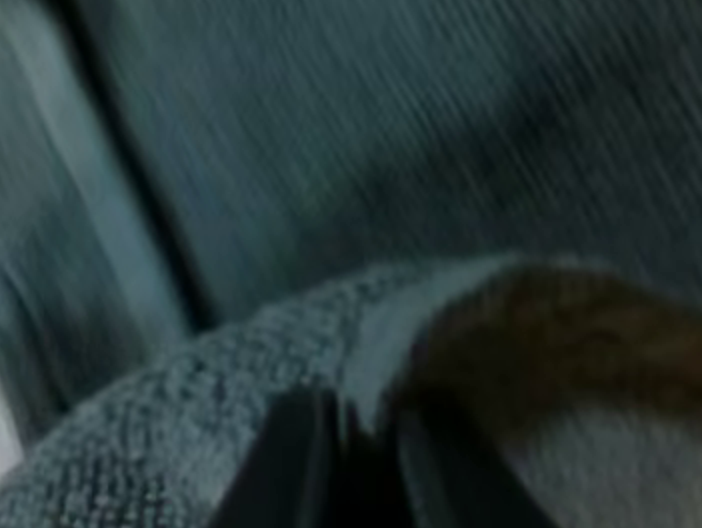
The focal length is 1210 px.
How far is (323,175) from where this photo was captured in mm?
152

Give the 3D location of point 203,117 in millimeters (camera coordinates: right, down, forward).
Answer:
(-20, -20, 161)

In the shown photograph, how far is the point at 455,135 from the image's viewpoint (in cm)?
13.7

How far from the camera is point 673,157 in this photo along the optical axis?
128 mm

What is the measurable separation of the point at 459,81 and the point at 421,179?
0.56 inches

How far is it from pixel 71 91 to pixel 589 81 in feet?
0.268

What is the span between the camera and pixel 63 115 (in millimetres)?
182

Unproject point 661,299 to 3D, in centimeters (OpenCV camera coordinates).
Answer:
(3.2, 0.4, 12.7)

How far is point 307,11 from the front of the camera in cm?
14.3

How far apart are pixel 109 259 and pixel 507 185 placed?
0.077m

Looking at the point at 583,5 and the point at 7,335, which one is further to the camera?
the point at 7,335

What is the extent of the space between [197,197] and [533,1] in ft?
0.177

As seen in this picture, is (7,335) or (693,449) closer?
(693,449)

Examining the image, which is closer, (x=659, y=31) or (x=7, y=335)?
(x=659, y=31)

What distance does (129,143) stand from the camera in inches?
6.87

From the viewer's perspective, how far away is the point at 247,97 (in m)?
0.155

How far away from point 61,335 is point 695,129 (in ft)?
0.384

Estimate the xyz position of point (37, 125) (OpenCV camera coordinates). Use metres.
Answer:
(-0.049, -0.022, 0.187)

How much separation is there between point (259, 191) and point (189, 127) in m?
0.014

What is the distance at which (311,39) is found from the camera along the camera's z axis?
0.144 metres

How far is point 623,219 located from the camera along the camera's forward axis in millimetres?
128
